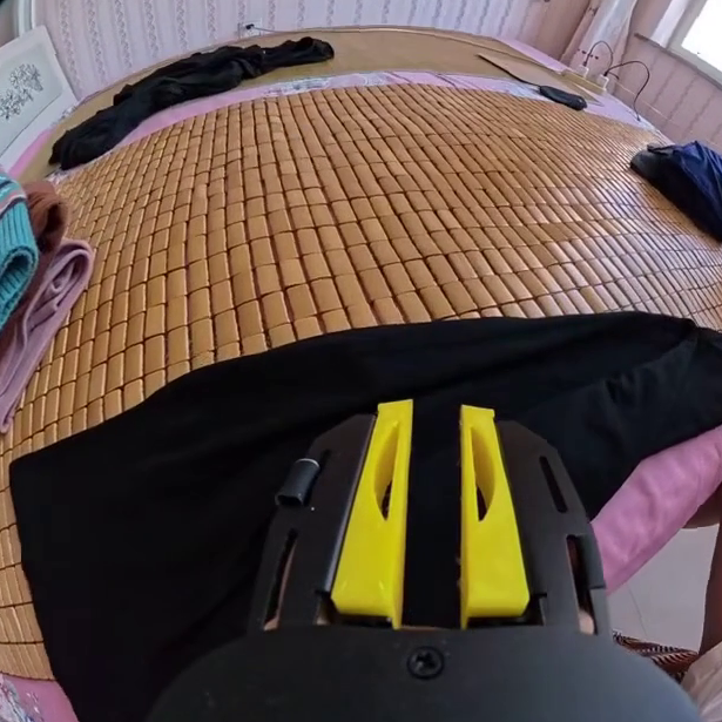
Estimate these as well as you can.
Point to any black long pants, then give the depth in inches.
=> x=223, y=463, 9.5 in
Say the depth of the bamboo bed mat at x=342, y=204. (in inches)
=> ~16.3 in
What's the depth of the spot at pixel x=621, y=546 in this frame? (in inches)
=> ~8.4 in
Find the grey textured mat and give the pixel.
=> I can't spot any grey textured mat.
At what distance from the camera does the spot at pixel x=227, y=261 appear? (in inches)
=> ~14.5 in
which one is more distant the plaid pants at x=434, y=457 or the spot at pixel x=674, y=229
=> No plaid pants in view, so I can't say.
